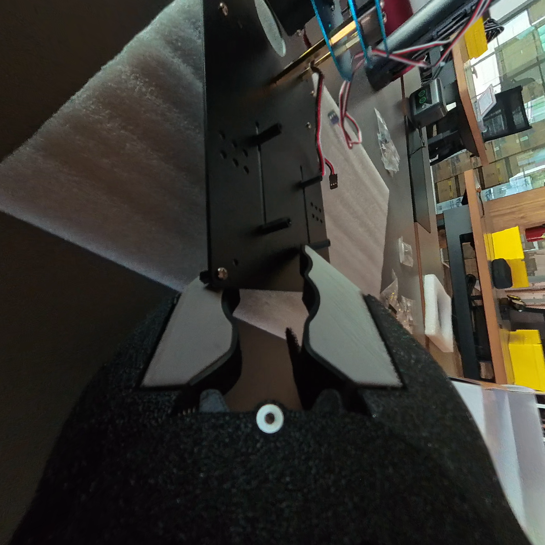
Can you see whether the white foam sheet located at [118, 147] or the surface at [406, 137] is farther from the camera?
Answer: The surface at [406, 137].
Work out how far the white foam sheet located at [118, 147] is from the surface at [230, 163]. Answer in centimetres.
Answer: 5.8 centimeters.
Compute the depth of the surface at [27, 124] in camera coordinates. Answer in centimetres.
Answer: 9.6 centimeters.
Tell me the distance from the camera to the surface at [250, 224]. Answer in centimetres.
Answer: 11.9 centimeters.
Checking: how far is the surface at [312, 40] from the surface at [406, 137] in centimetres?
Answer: 33.0 centimeters.
